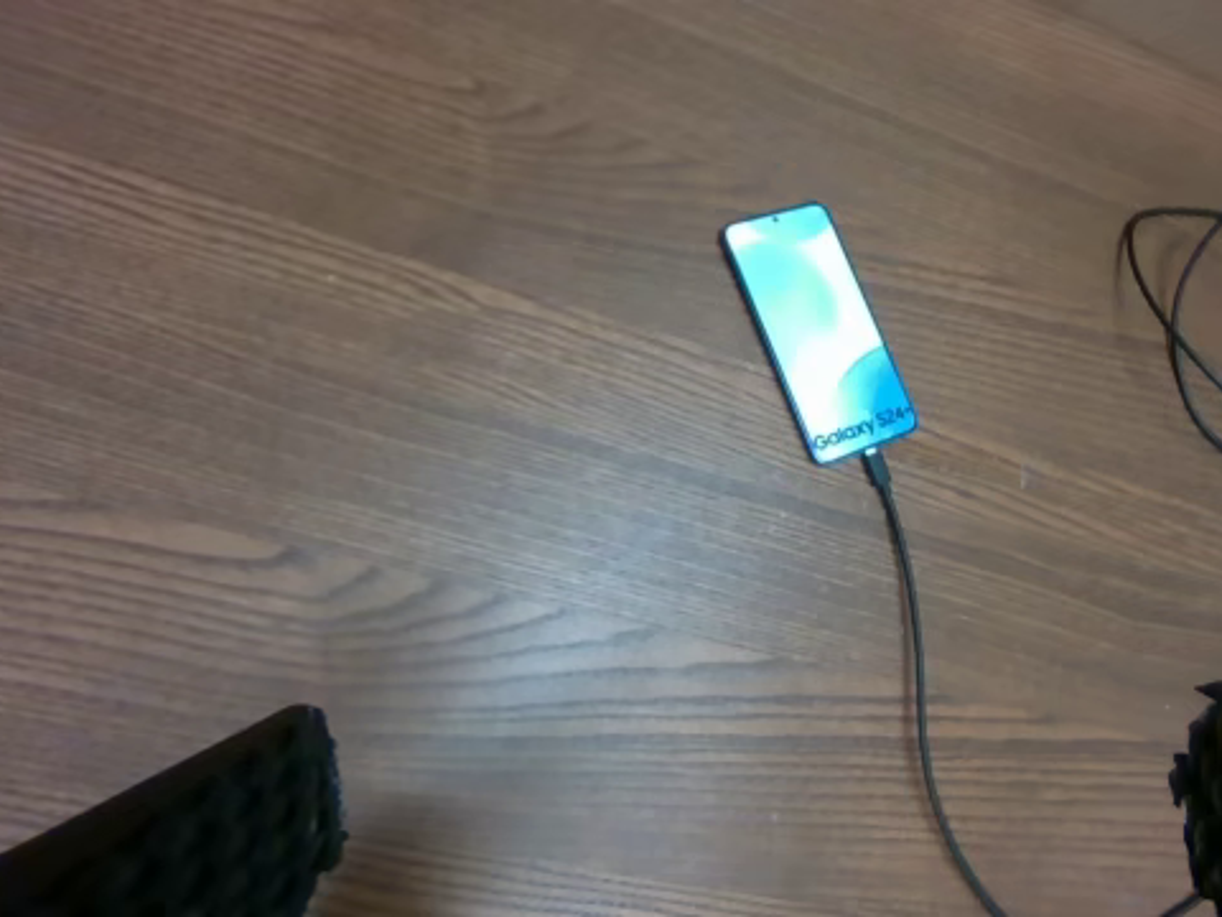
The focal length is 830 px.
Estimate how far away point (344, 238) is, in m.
0.435
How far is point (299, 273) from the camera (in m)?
0.424
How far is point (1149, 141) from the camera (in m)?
0.641
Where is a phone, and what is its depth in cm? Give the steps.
Position in the image: (782, 250)
Endpoints: (772, 215), (867, 446)
Size in pixels = sqrt((867 - 772)^2 + (446 - 215)^2) = 250 px
Real size ≈ 15.3 cm
Depth = focal length * real size / size in pixels = 830 * 15.3 / 250 = 50.8 cm
